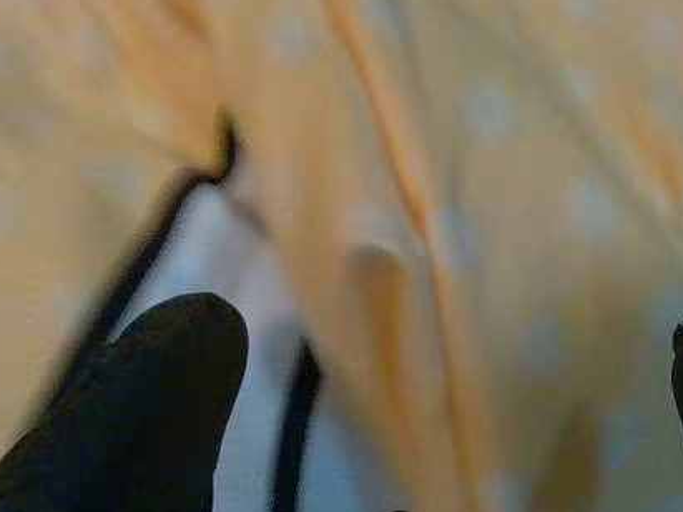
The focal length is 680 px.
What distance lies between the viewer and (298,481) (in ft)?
0.455

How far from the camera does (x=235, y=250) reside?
0.152 m

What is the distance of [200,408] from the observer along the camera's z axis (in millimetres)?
86

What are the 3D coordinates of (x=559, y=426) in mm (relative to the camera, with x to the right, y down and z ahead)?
(44, 35, 135)

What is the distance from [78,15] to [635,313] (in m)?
0.159

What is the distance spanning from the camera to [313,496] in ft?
0.454

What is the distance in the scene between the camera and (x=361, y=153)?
0.132 m

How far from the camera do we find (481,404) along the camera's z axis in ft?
0.418

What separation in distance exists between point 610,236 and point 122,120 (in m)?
0.121

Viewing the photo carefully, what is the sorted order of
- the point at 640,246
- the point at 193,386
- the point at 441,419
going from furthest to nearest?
1. the point at 640,246
2. the point at 441,419
3. the point at 193,386

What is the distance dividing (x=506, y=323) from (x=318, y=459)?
4.7cm

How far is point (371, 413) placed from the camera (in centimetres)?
13.6

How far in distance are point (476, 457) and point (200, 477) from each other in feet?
0.199

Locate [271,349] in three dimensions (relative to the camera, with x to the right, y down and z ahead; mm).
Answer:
(-14, 20, 144)

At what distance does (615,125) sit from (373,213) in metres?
0.092

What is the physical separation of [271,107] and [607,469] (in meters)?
0.103

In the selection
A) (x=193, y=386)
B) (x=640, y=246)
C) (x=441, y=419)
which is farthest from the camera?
(x=640, y=246)

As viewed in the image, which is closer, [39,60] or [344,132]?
[344,132]

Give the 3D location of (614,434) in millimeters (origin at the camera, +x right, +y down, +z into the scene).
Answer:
(58, 38, 140)

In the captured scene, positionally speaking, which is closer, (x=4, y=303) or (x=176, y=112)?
(x=4, y=303)

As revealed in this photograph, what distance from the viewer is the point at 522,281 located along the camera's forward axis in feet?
0.452

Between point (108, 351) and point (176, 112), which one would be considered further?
point (176, 112)

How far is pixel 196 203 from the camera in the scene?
15.7 cm
